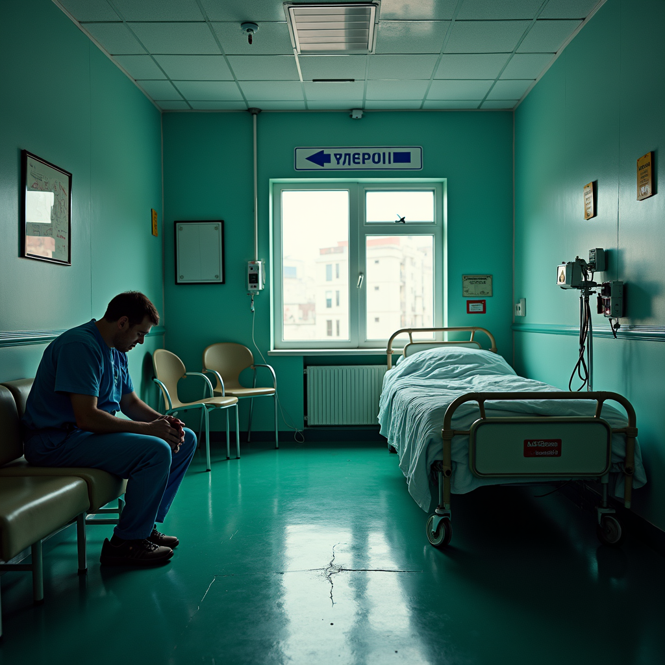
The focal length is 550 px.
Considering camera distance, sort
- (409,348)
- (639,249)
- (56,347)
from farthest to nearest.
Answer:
(409,348) > (639,249) > (56,347)

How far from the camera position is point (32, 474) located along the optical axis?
2.26 meters

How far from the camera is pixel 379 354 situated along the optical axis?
5188mm

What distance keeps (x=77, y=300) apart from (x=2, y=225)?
83 cm

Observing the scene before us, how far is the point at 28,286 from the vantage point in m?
2.88

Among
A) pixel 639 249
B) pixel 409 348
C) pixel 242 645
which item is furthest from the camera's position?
pixel 409 348

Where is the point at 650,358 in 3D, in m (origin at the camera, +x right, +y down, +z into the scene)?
(1.59, 0.13, 2.78)

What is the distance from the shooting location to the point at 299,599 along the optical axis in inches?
84.4

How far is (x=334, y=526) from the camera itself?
115 inches

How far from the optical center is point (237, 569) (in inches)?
94.8

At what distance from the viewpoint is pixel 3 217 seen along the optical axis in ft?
8.70

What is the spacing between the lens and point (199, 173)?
202 inches

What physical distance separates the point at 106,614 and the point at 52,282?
1867 mm

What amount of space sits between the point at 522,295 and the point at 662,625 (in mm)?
3315

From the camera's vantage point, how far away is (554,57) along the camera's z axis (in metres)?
4.06

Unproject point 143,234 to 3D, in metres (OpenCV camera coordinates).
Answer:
(-1.57, -0.81, 4.58)

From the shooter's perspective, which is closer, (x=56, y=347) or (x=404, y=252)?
(x=56, y=347)

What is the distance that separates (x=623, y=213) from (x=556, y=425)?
1.31m

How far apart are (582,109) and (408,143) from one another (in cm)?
185

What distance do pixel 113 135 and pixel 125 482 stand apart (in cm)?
260

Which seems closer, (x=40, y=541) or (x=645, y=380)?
(x=40, y=541)

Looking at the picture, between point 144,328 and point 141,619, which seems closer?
point 141,619

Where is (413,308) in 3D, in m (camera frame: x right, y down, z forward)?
(0.78, -0.23, 5.32)
